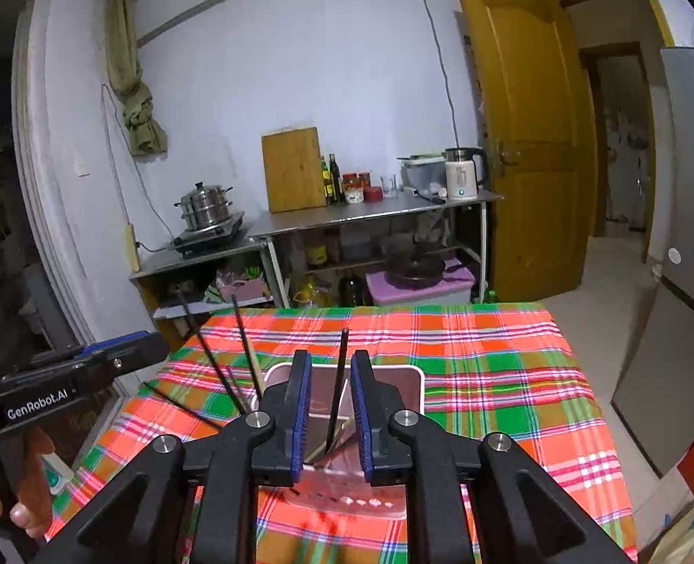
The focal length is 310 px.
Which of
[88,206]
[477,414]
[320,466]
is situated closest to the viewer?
[320,466]

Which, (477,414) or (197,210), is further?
(197,210)

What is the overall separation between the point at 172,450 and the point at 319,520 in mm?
285

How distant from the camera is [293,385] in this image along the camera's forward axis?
0.098m

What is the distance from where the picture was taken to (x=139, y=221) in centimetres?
134.5

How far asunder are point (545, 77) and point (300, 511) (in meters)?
1.989

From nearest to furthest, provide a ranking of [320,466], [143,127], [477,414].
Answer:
1. [320,466]
2. [477,414]
3. [143,127]

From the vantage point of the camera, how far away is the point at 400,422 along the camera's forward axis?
0.078 metres

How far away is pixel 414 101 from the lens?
1.488 meters

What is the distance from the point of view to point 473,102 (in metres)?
1.500

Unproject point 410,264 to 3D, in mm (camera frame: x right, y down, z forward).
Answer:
(325, -91, 1537)

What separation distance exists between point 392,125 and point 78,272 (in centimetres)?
173.4

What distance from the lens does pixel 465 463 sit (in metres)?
0.066

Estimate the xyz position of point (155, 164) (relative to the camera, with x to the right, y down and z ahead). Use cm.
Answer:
(-113.3, -71.1, 147.1)

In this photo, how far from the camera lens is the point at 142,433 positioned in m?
0.361

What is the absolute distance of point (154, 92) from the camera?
1.282 meters

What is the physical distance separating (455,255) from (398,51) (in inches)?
48.54

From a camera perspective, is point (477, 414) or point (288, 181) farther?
point (288, 181)

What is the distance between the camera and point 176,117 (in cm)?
138.4

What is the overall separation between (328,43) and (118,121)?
4.053 feet

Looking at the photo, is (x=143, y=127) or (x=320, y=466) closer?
(x=320, y=466)

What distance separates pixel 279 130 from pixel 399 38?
89.8 cm

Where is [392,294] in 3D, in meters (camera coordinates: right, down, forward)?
(0.219, 0.061, 1.452)
